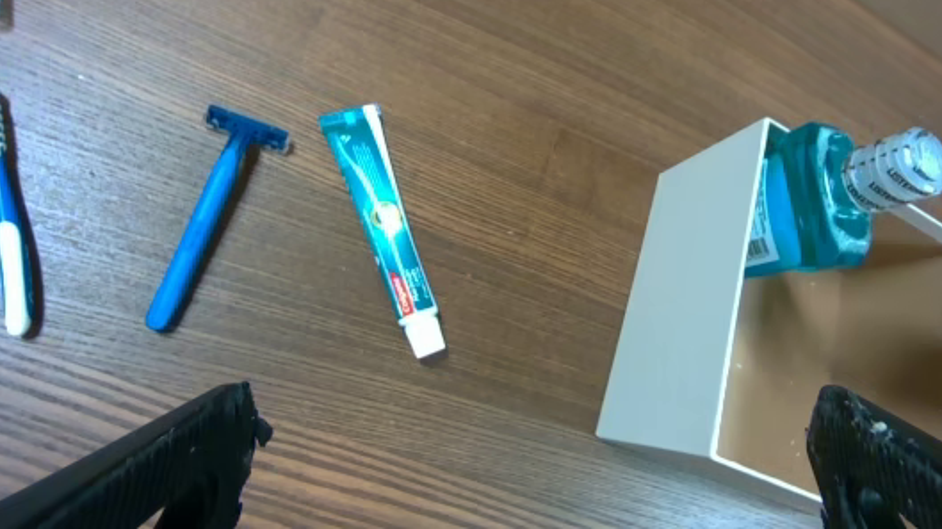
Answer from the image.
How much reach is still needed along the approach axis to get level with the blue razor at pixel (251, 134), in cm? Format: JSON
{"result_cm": 21.2}
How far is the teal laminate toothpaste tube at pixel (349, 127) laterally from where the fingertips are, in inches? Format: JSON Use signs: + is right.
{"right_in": -4.0}
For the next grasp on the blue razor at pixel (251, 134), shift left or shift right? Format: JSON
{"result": "left"}
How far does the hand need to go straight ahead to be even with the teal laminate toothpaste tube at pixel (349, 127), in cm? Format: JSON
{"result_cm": 23.6}
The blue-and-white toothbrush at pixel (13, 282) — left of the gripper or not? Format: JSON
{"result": true}
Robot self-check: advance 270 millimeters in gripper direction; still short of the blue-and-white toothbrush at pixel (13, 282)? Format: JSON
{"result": false}
